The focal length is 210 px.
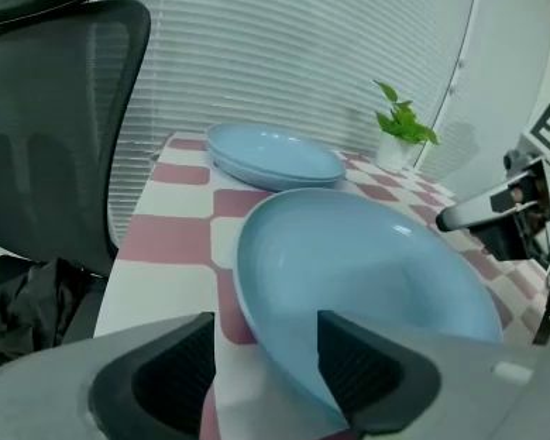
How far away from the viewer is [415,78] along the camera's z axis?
553mm

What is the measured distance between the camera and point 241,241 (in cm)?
17.1

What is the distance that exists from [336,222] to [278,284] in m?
0.114

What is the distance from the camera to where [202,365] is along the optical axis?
9.5 centimetres

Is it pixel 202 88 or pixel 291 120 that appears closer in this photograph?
pixel 202 88

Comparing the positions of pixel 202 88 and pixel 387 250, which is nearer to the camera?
pixel 387 250

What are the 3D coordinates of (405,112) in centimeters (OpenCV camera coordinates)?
(37.0, -30.0, 50.8)

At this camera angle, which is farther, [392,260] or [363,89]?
[363,89]

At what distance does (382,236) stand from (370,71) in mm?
545

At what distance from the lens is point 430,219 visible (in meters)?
0.369

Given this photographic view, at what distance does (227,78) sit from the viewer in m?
0.445

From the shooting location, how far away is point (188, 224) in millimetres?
212

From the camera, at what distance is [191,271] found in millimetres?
167

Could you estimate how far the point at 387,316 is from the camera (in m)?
0.174

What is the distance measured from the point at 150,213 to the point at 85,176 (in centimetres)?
20.4

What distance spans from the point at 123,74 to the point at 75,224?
28.0 cm

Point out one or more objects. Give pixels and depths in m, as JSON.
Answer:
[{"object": "plate", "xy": [380, 263], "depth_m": 0.224}]

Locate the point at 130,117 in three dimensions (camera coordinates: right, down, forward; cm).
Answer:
(-35.8, -25.3, 43.1)
